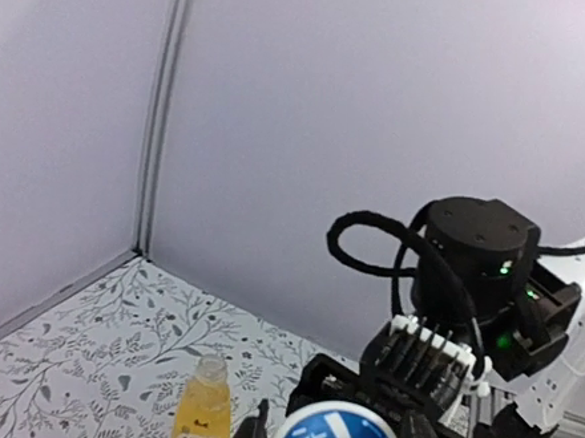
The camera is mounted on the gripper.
camera depth of point (100,256) (millimetres) = 846
distant one of point (17,424), point (233,104) = point (233,104)
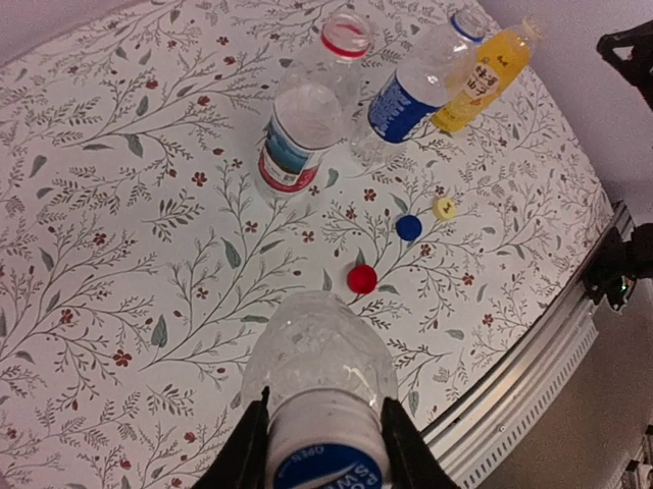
camera depth of point (405,306) (millimetres) = 391
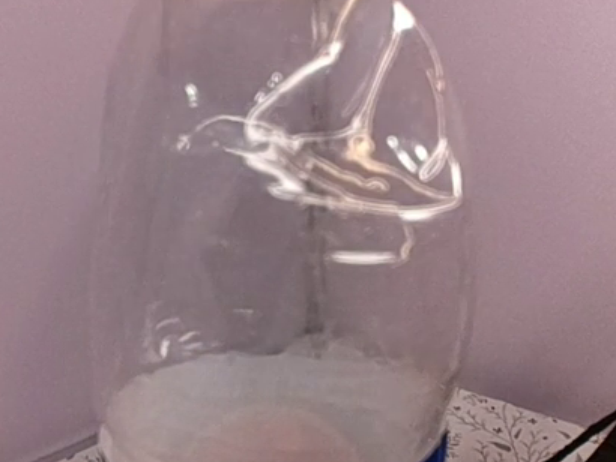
camera depth of point (582,66) (millimetres) = 622
